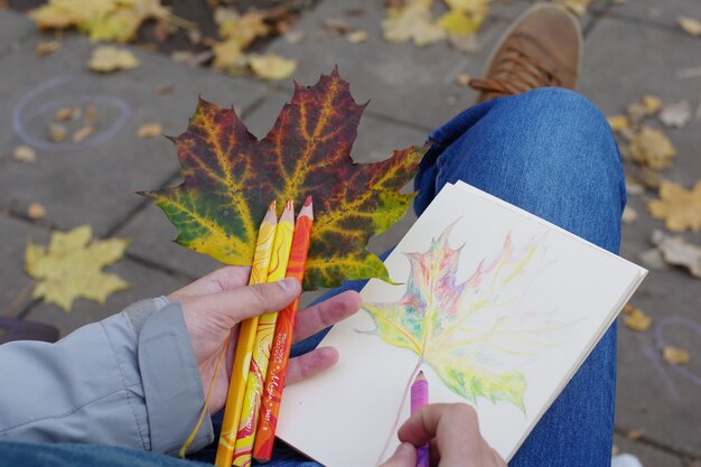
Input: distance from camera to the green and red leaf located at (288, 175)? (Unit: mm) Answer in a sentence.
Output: The depth at the green and red leaf located at (288, 175) is 725 millimeters.
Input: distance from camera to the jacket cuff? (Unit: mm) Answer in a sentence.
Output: The depth at the jacket cuff is 668 millimeters.
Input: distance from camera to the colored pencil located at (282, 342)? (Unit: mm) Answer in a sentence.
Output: The depth at the colored pencil located at (282, 342) is 699 millimeters.
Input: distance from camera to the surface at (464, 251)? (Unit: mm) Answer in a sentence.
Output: The depth at the surface at (464, 251) is 736 millimeters.
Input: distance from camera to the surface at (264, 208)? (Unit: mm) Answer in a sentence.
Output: The depth at the surface at (264, 208) is 723 millimeters.
